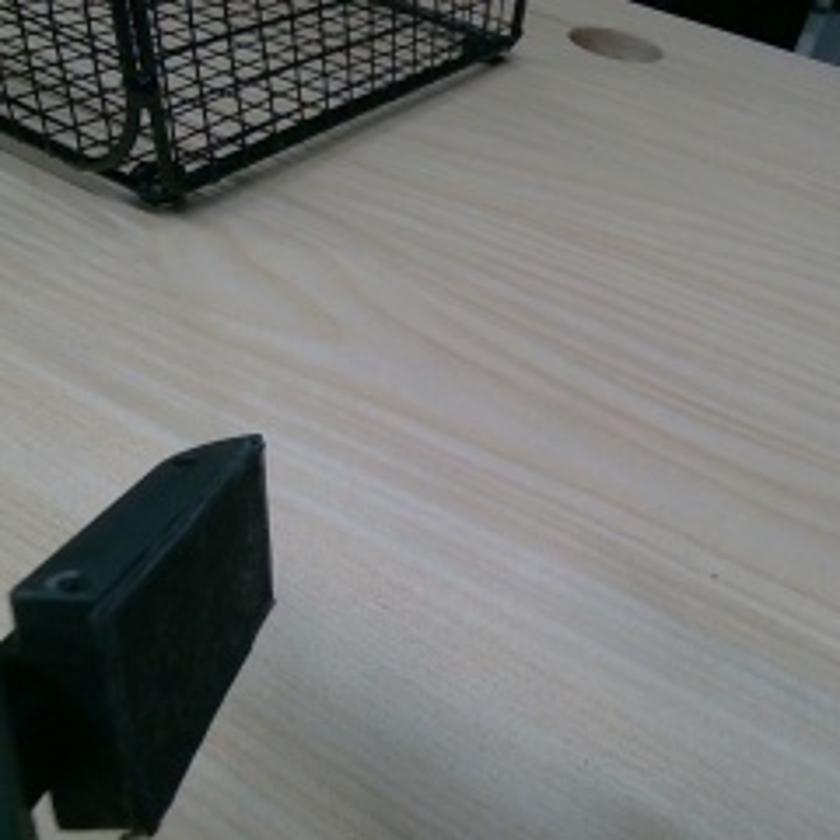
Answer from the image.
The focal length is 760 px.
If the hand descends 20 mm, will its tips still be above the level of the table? yes
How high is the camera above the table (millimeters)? ~120 mm
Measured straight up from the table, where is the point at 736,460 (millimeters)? ~0 mm
